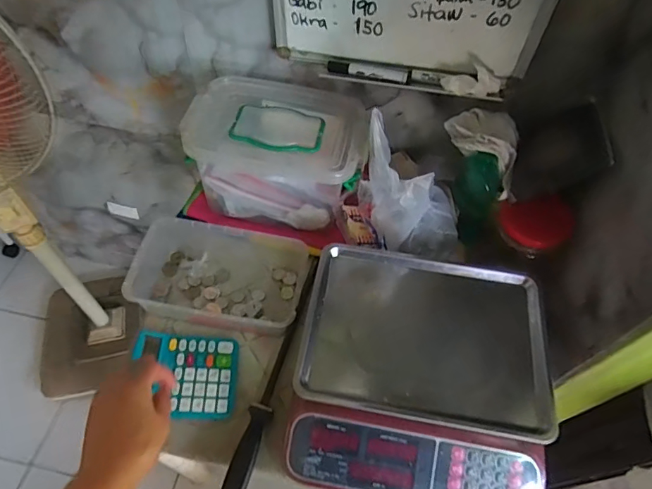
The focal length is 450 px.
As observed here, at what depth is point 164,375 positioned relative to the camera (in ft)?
1.593

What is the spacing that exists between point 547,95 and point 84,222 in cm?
122.6

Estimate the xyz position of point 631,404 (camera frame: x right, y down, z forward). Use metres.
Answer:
(0.465, 0.244, 0.681)

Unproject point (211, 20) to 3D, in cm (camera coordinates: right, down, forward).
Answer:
(-19.5, -37.9, 75.7)

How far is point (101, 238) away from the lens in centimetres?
136.3

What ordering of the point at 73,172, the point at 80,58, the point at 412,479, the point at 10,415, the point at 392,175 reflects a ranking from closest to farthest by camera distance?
the point at 412,479 < the point at 392,175 < the point at 80,58 < the point at 73,172 < the point at 10,415

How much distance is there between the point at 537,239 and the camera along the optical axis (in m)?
0.658

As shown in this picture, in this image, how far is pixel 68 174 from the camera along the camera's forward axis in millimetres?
1158

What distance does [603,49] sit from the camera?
658mm

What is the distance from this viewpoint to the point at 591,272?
1.920 ft

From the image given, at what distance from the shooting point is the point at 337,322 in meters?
1.129

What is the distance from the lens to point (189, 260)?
0.778 m

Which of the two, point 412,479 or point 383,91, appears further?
point 383,91

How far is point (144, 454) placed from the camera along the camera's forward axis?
0.403 m

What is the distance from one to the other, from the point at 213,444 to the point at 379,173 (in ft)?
1.457

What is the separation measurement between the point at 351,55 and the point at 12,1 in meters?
0.611

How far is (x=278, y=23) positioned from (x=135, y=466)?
2.097ft

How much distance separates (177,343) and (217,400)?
10.5 centimetres

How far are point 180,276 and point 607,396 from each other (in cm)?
66.4

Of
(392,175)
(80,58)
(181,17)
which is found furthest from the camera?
(80,58)

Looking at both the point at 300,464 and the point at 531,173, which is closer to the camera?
the point at 300,464

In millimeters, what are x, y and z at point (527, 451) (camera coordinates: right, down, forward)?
(252, 259, 559)

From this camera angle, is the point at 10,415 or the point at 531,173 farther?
the point at 10,415
